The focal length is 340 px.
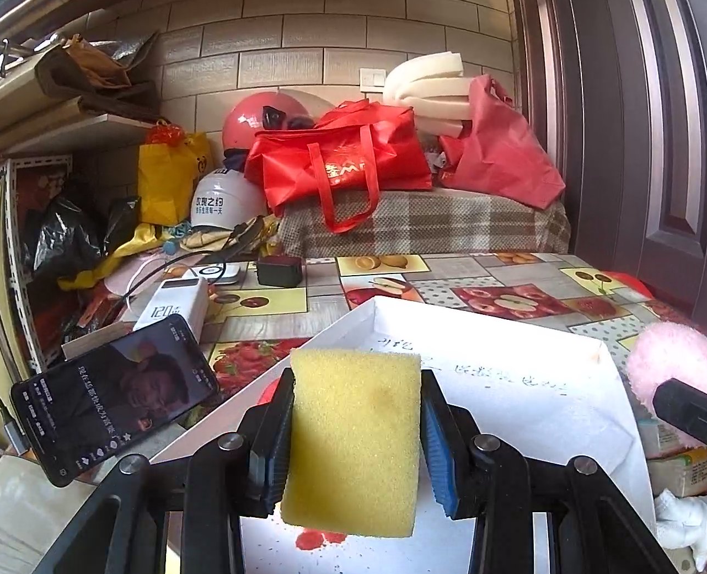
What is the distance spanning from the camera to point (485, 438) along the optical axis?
7.6cm

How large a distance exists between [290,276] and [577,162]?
813 mm

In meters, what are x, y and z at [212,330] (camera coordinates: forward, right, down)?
(0.381, -0.170, 0.051)

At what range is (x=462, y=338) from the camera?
1.071ft

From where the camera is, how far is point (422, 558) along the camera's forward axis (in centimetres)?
13.0

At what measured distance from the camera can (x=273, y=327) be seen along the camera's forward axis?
1.283 ft

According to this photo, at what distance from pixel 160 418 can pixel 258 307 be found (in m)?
0.252

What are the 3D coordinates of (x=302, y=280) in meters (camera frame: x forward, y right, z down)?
(0.549, -0.083, -0.010)

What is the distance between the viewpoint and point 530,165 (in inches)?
27.59

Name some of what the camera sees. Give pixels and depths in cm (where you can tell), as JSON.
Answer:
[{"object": "phone", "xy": [113, 396], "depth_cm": 18.5}, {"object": "shallow white tray", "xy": [526, 379], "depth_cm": 27.8}, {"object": "yellow sponge", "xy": [354, 440], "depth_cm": 9.4}, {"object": "power bank", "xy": [176, 305], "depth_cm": 34.7}, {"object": "ball", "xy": [681, 368]}]

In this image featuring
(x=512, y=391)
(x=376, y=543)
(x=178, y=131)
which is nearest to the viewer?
(x=376, y=543)

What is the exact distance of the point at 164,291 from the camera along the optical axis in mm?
384

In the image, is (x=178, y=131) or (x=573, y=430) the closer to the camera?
(x=573, y=430)

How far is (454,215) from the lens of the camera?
76.1cm

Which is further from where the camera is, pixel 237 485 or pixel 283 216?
pixel 283 216

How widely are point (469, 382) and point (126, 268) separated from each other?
868 mm

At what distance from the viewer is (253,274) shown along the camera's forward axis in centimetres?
57.6

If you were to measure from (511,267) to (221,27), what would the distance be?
1142mm
